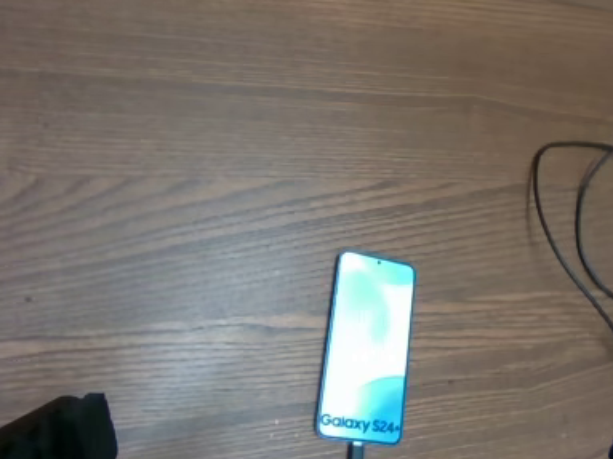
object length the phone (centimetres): 15.7
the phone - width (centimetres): 7.4
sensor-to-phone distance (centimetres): 43.3
